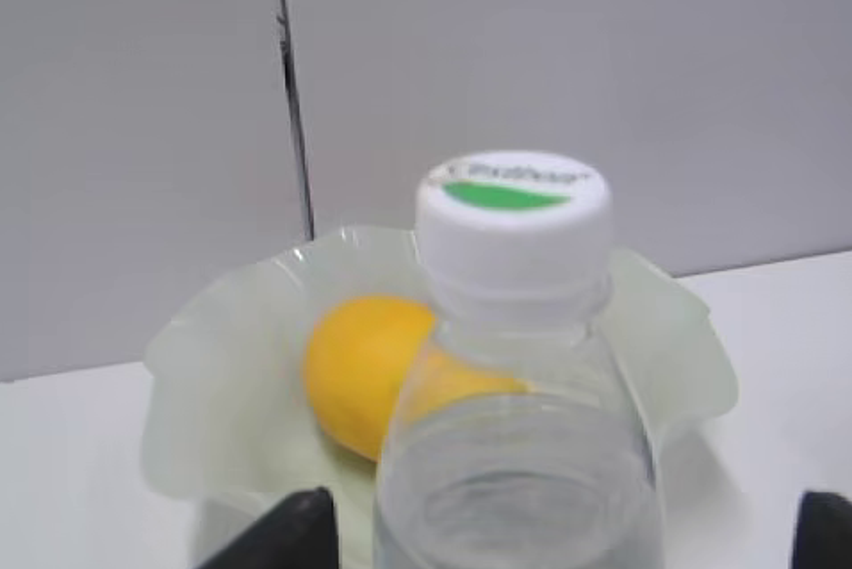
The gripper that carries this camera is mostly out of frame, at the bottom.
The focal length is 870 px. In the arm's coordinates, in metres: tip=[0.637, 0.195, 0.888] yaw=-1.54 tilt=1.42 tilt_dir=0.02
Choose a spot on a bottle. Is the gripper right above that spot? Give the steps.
Bottle: pixel (519, 546)
Spot straight below the gripper: below the image
Gap right in the image ~ -0.005 m
Gap up in the image ~ 0.026 m
Image right, in the arm's axes = (cos(yaw), sin(yaw)) = (cos(-1.54), sin(-1.54)) = (0.031, -1.000)
Image up, in the arm's axes = (-sin(yaw), cos(yaw)) = (1.000, 0.031)
Move = gap right * image right + gap up * image up = -0.005 * (0.031, -1.000) + 0.026 * (1.000, 0.031) = (0.026, 0.006) m
Target = tip + move = (0.637, 0.195) + (0.026, 0.006) = (0.663, 0.201) m
Length of the move = sqrt(0.026**2 + 0.006**2) = 0.027 m
Lined up (within 0.02 m)? 0.027 >= 0.02, so no
